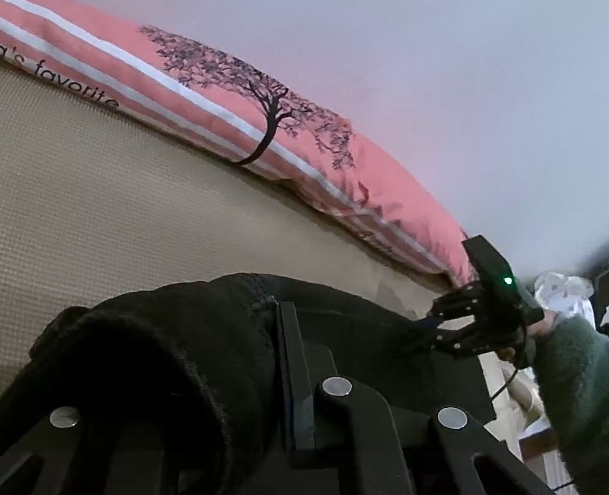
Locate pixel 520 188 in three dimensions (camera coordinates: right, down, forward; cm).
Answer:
(50.5, -12.3, 76.4)

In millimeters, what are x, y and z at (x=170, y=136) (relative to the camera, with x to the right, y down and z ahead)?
(-113, -94, 299)

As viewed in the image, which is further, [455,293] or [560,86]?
[560,86]

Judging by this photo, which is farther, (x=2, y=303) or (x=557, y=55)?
(x=557, y=55)

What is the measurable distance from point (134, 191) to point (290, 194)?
0.186 metres

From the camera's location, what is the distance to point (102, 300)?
7.94 inches

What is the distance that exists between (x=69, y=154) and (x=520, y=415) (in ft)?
4.054

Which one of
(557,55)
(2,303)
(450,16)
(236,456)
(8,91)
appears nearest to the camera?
(236,456)

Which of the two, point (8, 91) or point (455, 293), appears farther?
point (455, 293)

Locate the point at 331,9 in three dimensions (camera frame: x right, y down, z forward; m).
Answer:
(0.042, -0.287, 0.395)

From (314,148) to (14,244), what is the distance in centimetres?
26.4

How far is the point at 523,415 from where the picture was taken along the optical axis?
93.8cm

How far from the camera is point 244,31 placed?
403 mm

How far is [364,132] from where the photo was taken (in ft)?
1.894

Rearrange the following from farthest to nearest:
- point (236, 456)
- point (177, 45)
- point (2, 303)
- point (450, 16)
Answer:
point (450, 16) > point (177, 45) > point (2, 303) > point (236, 456)

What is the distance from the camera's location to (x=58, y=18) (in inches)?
7.47

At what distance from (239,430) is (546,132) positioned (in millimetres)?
786

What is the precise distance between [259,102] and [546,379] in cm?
48.2

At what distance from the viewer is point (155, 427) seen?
0.067 meters

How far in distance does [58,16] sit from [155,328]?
25.6cm

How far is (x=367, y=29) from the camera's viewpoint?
42.3 cm

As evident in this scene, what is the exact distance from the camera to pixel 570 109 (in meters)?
0.572

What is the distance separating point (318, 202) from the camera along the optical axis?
0.401 metres
